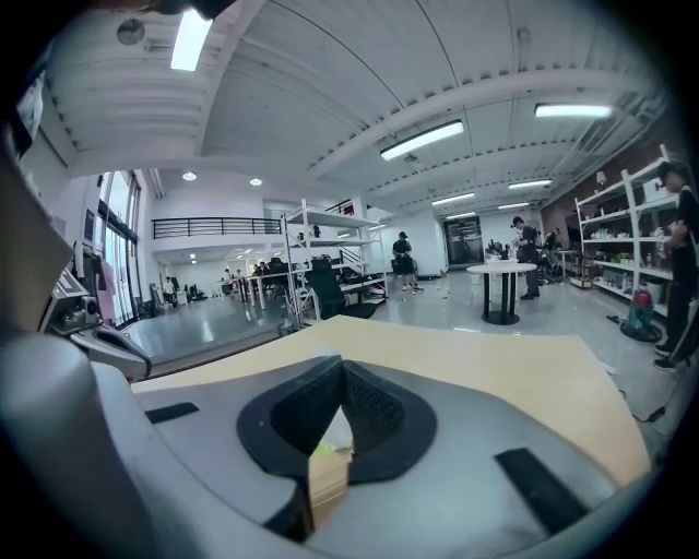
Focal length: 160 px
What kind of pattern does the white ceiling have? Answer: The ceiling has a ribbed pattern of parallel ridges.
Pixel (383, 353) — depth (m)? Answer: 0.46
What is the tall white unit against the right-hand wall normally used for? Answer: It is a set of shelves, used for storing and organising things.
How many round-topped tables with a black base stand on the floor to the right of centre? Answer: One.
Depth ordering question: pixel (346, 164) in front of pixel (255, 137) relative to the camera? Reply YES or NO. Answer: NO
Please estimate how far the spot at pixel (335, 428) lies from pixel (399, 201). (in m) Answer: 5.35
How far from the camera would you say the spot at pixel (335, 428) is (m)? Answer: 0.24
